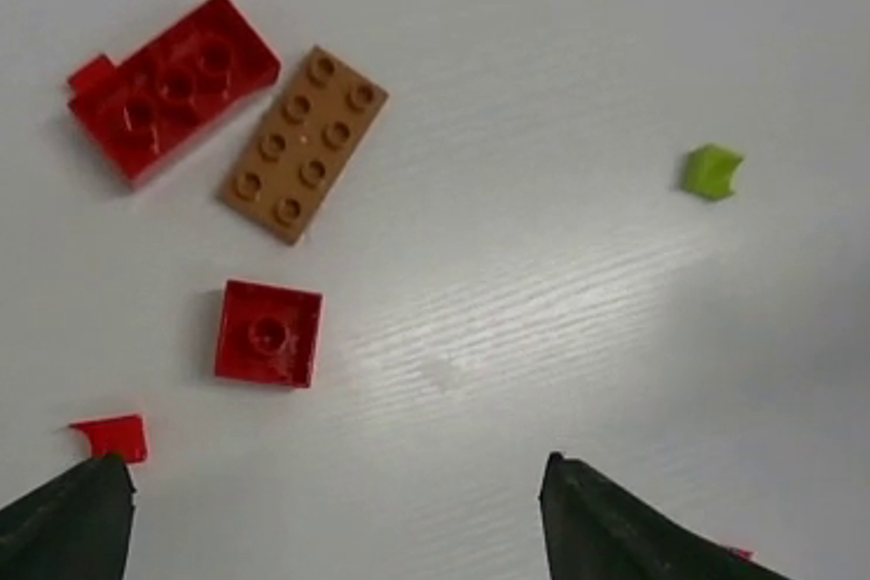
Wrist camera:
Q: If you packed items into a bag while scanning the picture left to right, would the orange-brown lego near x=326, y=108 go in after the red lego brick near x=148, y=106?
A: yes
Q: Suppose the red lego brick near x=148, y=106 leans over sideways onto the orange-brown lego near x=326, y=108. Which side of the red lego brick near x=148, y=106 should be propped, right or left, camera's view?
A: right
